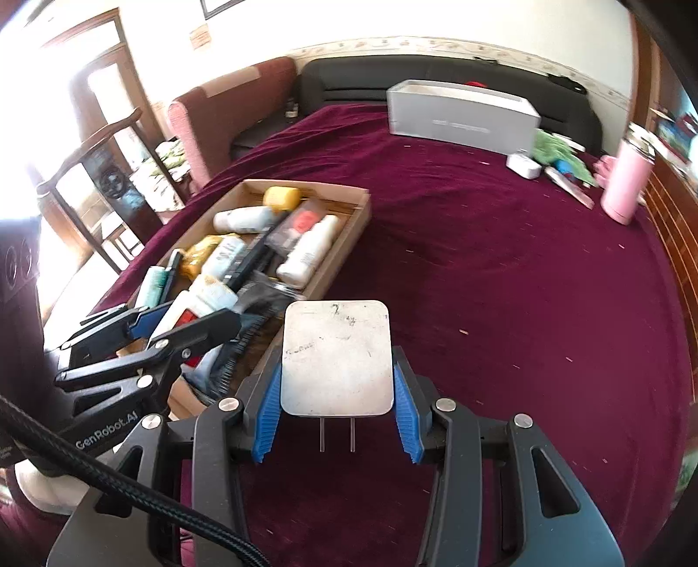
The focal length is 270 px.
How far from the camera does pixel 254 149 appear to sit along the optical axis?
0.503 meters

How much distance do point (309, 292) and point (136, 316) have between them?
13.9 cm

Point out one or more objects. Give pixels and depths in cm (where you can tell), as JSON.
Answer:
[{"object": "black sofa", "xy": [349, 80], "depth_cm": 120.3}, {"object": "reddish armchair", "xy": [230, 104], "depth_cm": 111.0}, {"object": "long grey box", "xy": [462, 115], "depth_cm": 36.2}, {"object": "small white box", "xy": [524, 165], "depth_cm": 32.3}, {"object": "pink tumbler", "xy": [626, 182]}, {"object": "white wall charger", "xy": [336, 356], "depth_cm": 10.2}]

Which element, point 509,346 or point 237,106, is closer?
point 509,346

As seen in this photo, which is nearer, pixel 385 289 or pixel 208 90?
pixel 385 289

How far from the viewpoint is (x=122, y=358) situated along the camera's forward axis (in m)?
0.092

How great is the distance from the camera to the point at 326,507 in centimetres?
14.3

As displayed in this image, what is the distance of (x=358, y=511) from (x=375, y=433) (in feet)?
0.207

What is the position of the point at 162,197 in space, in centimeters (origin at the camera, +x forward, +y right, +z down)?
(155.1, -122.8, -62.8)

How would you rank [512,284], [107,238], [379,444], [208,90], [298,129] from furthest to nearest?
1. [107,238]
2. [208,90]
3. [298,129]
4. [512,284]
5. [379,444]

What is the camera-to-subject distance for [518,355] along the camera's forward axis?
186 mm

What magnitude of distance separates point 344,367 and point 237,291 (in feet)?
0.595

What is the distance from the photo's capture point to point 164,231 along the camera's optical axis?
1.211ft

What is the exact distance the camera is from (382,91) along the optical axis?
1.164 metres

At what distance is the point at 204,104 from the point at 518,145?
1323mm

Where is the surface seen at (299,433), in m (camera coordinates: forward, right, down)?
(0.183, -0.027, 0.112)

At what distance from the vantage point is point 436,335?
0.214m

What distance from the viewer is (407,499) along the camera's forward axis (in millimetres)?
139
